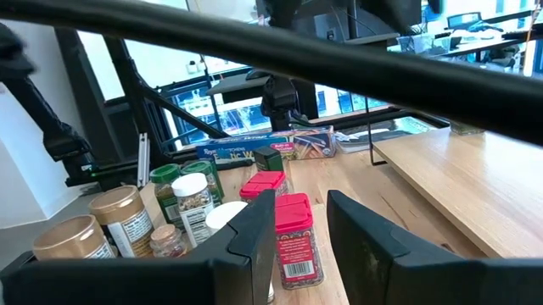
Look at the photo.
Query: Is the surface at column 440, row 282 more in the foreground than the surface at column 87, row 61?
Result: Yep
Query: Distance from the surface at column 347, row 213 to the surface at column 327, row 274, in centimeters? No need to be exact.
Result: 25
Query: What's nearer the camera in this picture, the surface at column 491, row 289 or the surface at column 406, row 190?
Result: surface at column 491, row 289
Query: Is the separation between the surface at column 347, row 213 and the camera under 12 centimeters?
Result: Yep
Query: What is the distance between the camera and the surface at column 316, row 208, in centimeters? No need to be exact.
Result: 43
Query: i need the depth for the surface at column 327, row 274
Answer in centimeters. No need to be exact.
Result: 31
